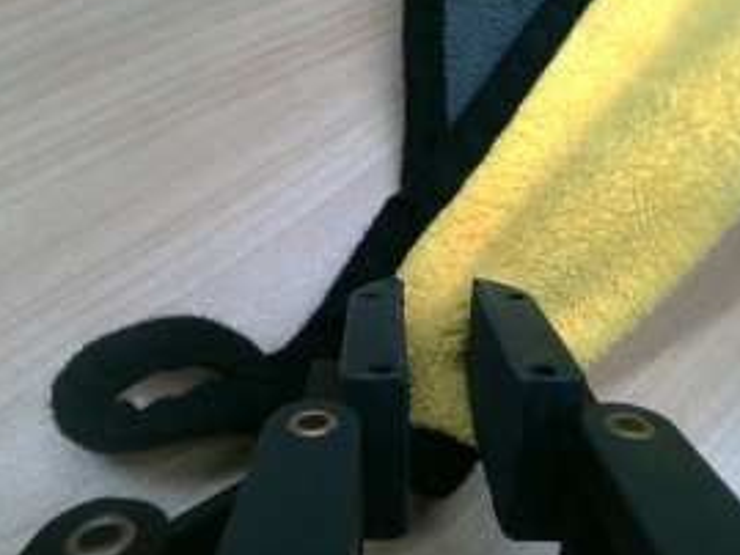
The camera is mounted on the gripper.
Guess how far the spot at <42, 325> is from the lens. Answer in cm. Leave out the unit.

11.6

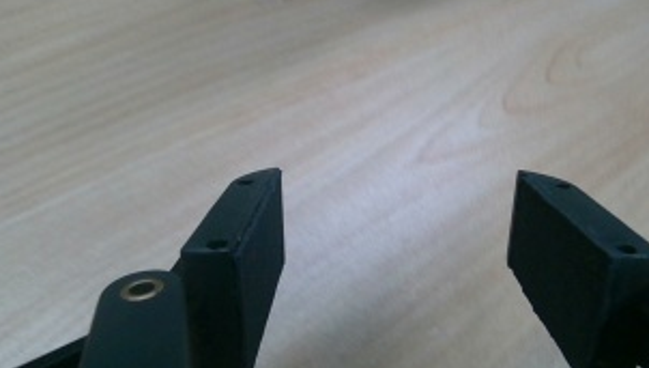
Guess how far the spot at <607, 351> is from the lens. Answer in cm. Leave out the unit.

7.0

